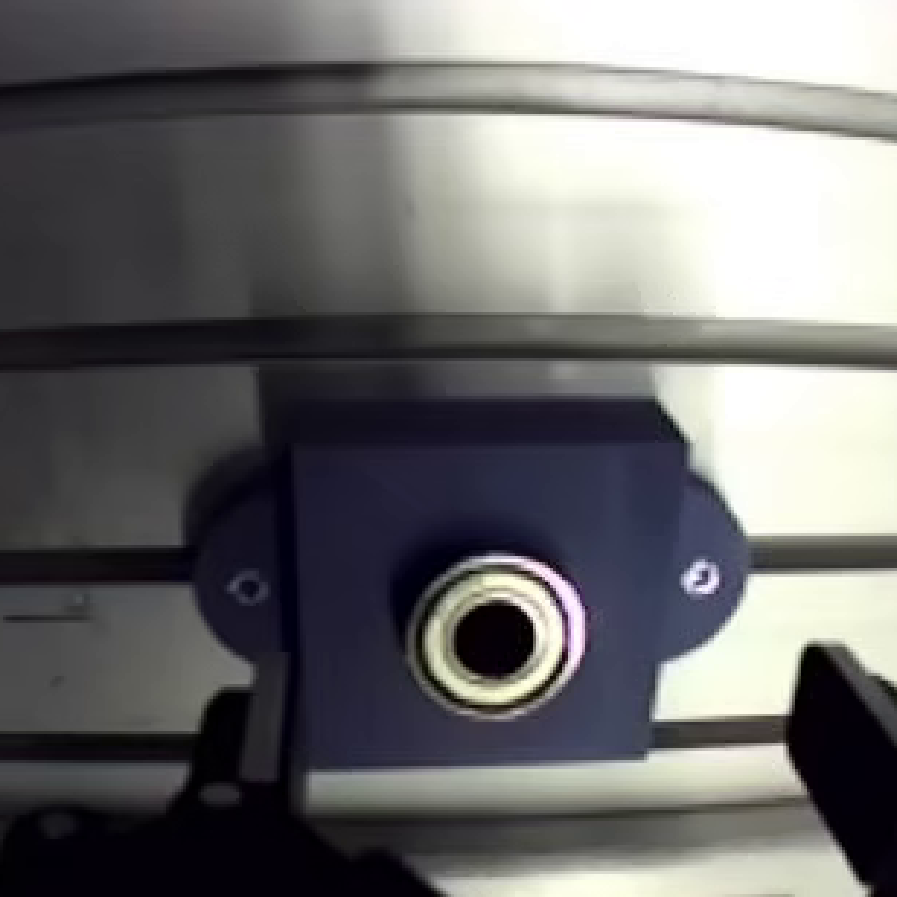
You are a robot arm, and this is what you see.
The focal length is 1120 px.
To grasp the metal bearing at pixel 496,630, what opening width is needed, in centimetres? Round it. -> Approximately 3 centimetres.
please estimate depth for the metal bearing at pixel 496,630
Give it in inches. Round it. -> Close to 9 inches.
